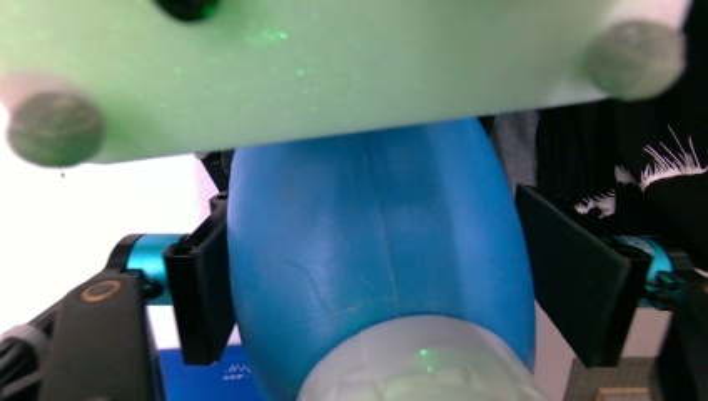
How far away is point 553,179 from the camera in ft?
1.183

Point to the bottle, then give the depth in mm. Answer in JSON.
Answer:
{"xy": [374, 268], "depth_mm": 63}

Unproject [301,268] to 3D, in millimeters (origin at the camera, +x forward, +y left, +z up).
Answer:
(64, 9, -12)

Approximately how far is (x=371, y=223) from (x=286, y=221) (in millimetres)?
16

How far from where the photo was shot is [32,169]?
0.804 ft

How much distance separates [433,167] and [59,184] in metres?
0.285

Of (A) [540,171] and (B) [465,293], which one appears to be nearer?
(B) [465,293]

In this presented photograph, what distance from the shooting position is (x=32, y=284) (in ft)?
0.885

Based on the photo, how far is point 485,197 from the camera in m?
0.068

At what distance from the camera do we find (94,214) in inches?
10.12

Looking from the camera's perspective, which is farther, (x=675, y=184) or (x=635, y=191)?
(x=635, y=191)

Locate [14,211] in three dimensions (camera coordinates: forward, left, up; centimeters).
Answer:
(25.2, 23.9, -0.8)

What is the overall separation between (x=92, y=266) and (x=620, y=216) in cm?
46.1

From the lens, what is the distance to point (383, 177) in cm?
6.7

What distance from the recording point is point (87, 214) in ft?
0.842

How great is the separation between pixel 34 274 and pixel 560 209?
0.344m

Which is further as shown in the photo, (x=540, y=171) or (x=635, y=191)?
(x=540, y=171)

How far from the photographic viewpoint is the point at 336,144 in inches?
2.68
